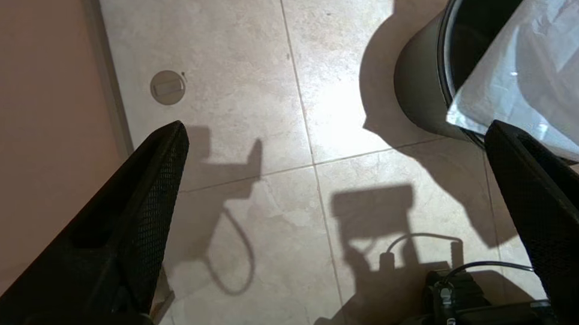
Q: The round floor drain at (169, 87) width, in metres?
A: 0.058 metres
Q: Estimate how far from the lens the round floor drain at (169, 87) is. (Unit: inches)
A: 26.7 inches
